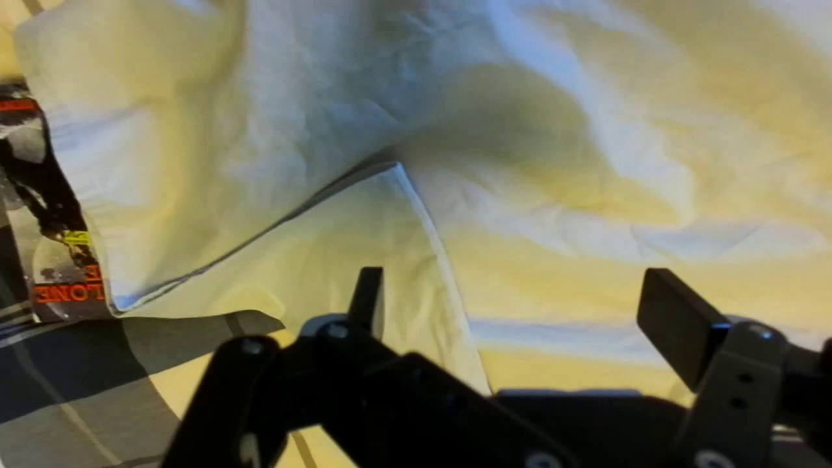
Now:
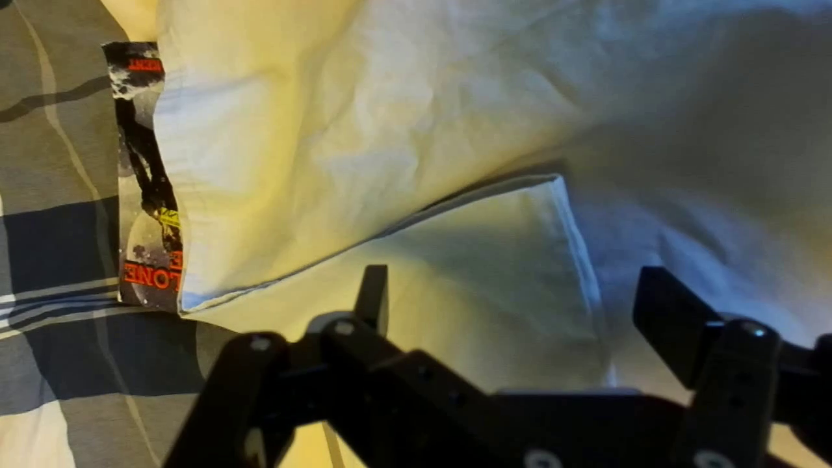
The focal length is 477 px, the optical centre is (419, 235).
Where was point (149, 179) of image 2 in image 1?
[44, 207]
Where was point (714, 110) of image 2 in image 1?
[474, 114]
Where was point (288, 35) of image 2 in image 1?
[167, 72]
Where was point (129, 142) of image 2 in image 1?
[11, 177]
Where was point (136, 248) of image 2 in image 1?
[44, 271]
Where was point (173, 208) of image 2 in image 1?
[79, 228]
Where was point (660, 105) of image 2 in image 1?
[446, 114]
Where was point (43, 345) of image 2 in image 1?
out of view
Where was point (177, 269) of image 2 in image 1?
[94, 280]
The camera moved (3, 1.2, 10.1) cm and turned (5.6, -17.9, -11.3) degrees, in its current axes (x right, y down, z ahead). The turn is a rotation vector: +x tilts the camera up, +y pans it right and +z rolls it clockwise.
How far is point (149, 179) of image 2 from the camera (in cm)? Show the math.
In image 1: (44, 207)
Lens distortion: small
Corrected for the turn = (44, 207) rotated by (-5.6, 17.9, 11.3) degrees = (250, 207)
Shift in x = 250 − 149 = 101 px
Pixels from centre = 250 − 419 = -169 px
Depth = (focal length × move right − pixels from centre × move ahead) ÷ shift = (477 × 3 − (-169) × 10.1) ÷ 101 = (1431 − (-1706.9)) ÷ 101 = 3137.9 ÷ 101 = 31.1 cm
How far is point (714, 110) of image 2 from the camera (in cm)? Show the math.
In image 1: (474, 114)
Lens distortion: small
Corrected for the turn = (474, 114) rotated by (-5.6, 17.9, 11.3) degrees = (653, 183)
Shift in y = 183 − 110 = 73 px
Pixels from centre = 183 − 235 = -52 px
Depth = (focal length × move down − pixels from centre × move ahead) ÷ shift = (477 × 1.2 − (-52) × 10.1) ÷ 73 = (572.4 − (-525.2)) ÷ 73 = 1097.6 ÷ 73 = 15.0 cm
